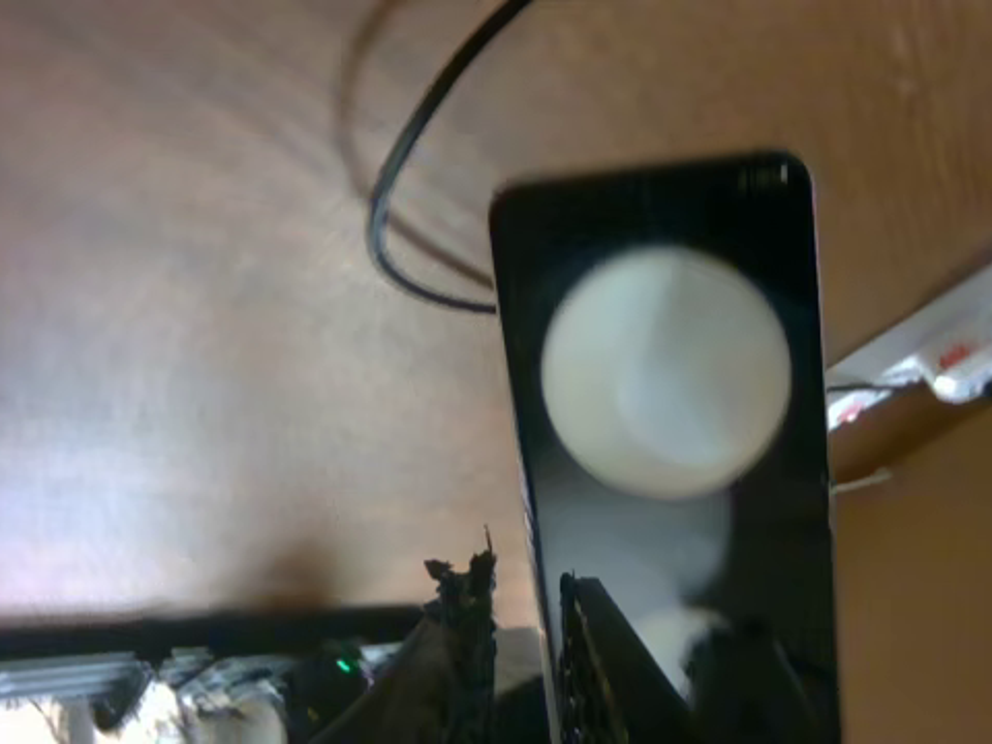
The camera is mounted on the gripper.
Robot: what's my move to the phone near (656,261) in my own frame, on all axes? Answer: The phone near (656,261) is 26 millimetres to the right, 29 millimetres up and 75 millimetres forward.
